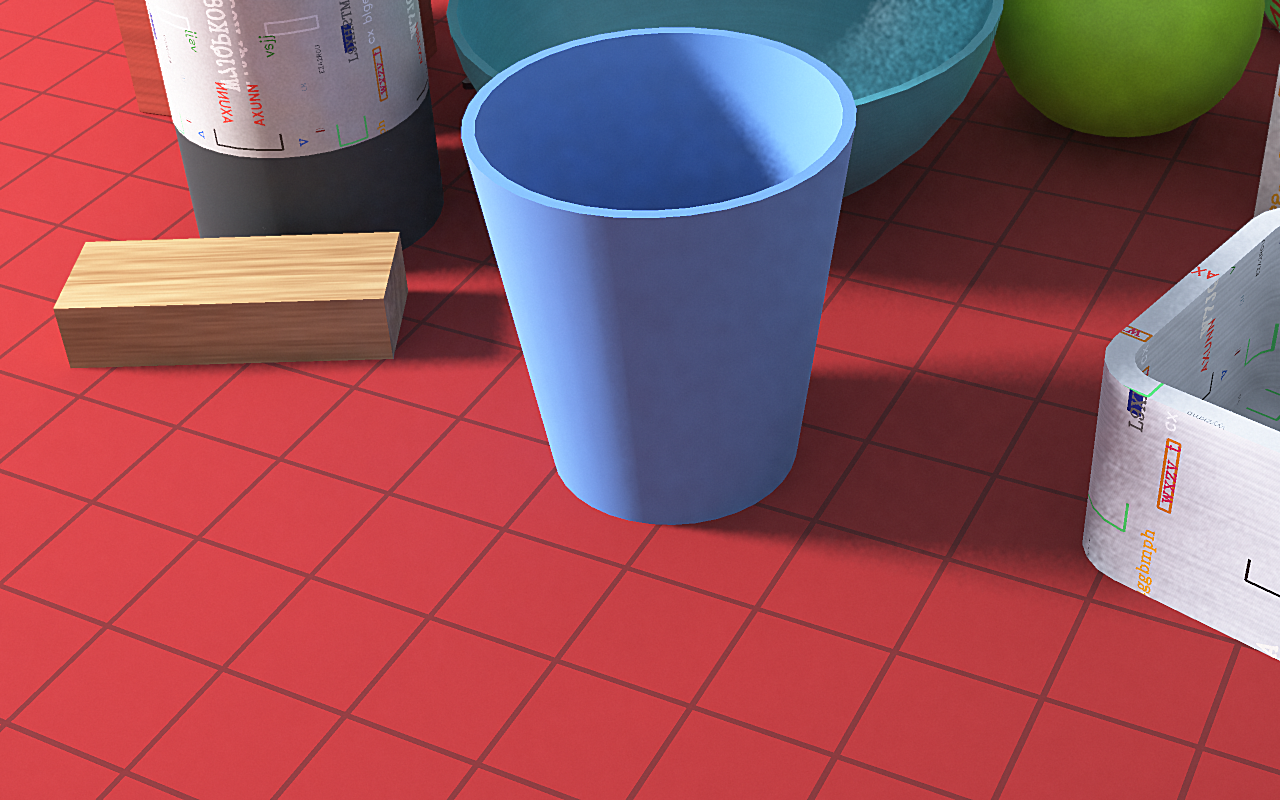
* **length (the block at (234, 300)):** 3.7 in
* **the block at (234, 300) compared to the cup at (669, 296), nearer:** the cup
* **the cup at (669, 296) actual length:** 4.6 in
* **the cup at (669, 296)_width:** 3.0 in
